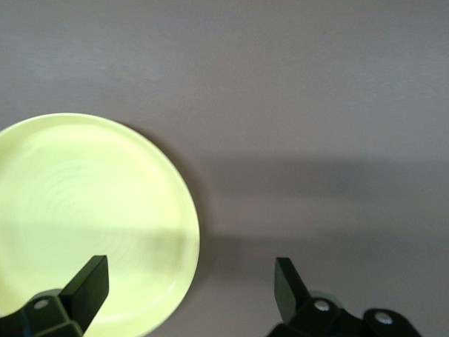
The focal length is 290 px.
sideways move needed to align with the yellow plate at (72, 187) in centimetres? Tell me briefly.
9.8 centimetres to the left, approximately.
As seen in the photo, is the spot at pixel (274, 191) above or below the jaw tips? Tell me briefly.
In the photo, the spot at pixel (274, 191) is above the jaw tips.
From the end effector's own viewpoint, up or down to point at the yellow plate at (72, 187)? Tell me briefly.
Move up in the image.
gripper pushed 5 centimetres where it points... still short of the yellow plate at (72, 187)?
Yes
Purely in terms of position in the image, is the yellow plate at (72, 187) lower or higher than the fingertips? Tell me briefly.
The yellow plate at (72, 187) is higher in the image.
